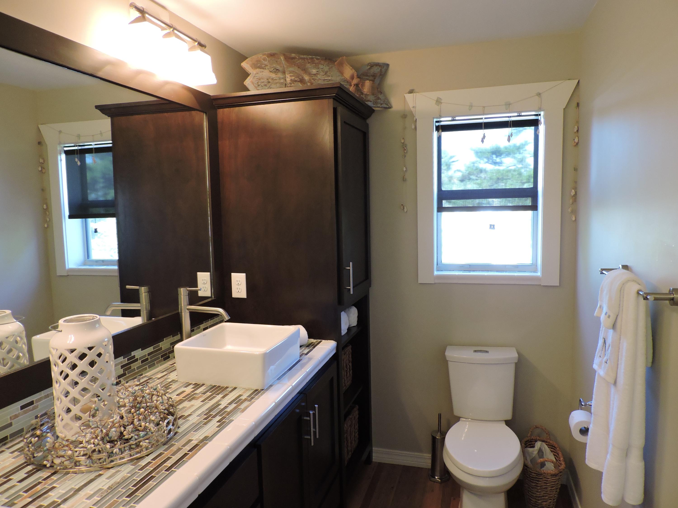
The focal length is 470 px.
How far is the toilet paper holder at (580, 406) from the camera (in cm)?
197.0
